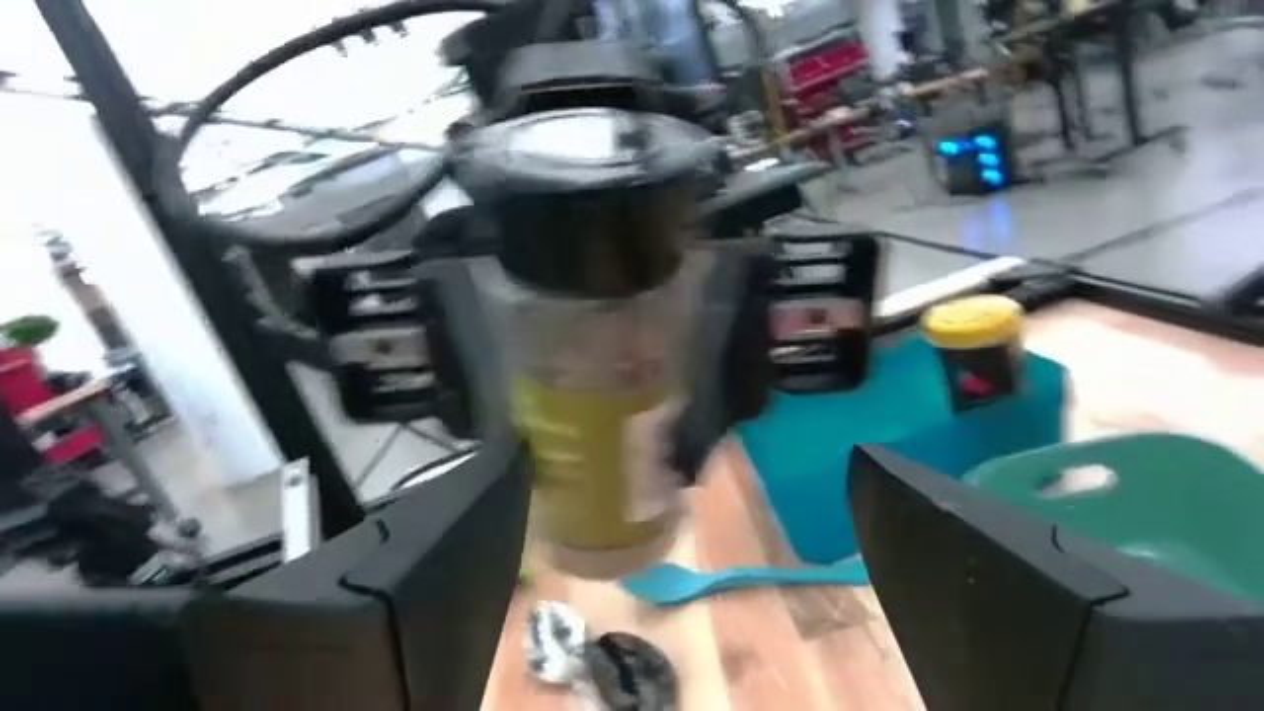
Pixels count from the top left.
Depth of the teal spoon at 664,583 from the viewer? (in centimetres) Number only.
40.5

how far away is the black lid at 577,176 from the camera in this shot
(in centimetres) Number only.
10.4

Can the hand, opened 6 cm, get around the black lid at 577,176? Return a boolean.
true

